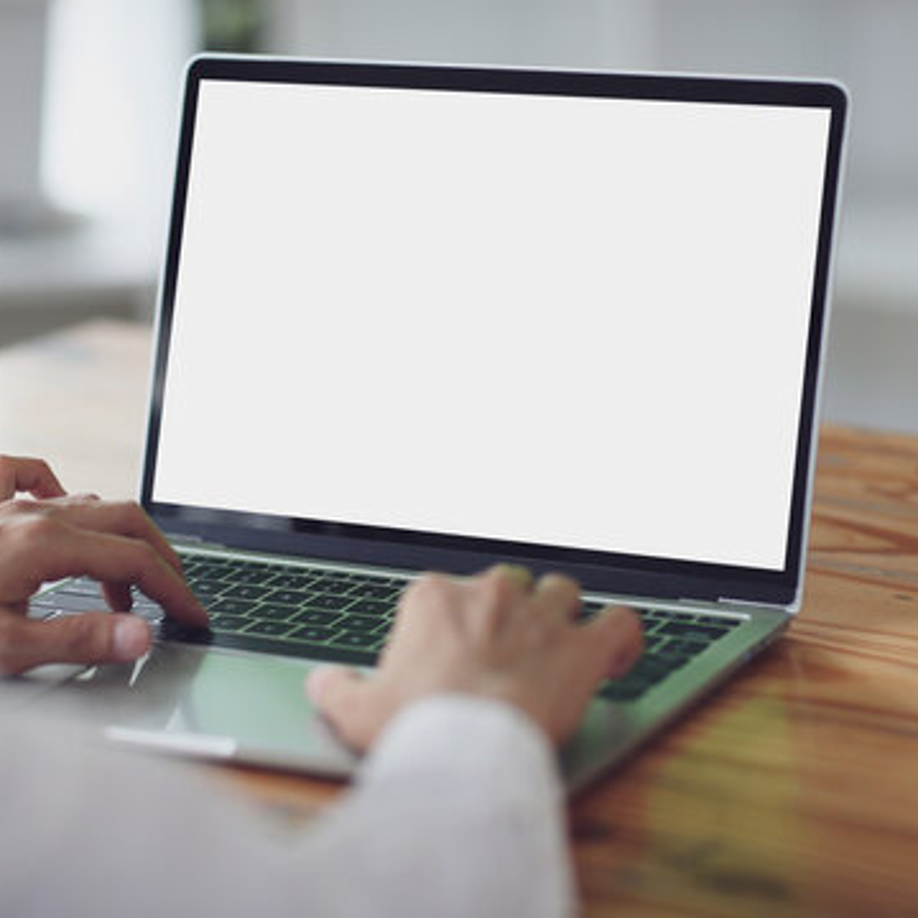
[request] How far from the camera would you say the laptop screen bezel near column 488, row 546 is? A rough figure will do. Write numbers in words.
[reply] One thousand forty-nine millimetres.
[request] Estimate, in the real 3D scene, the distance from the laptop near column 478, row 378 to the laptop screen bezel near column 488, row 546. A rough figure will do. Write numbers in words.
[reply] Seventy-three millimetres.
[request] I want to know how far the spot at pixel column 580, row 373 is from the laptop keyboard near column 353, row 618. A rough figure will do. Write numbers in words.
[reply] One hundred forty-four millimetres.
